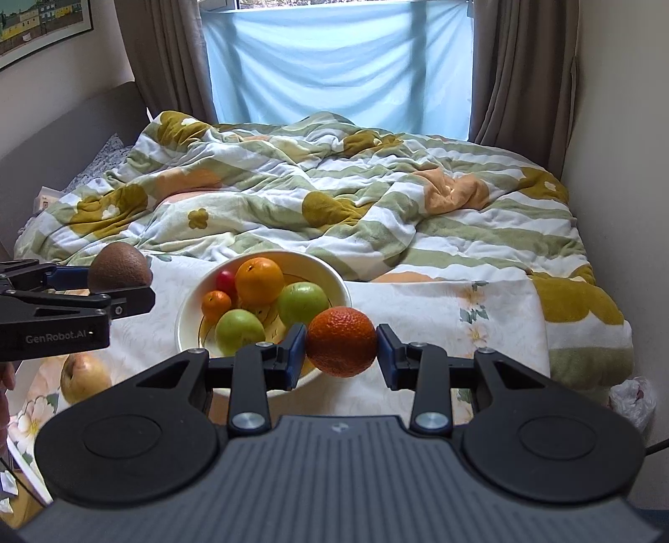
Can you tell how far the small mandarin near (216,305) is from the camera? [cm] No need to be exact. Just the number. 32
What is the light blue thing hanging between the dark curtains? It is a sheet of blue fabric covering the window.
What's the z-distance of the yellowish pear near (86,376) from the camera? [cm] No need to be exact. Just the number. 23
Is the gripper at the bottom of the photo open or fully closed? Partly open, around a fruit.
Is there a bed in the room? Yes, there is.
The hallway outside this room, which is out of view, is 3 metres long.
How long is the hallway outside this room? 3 metres
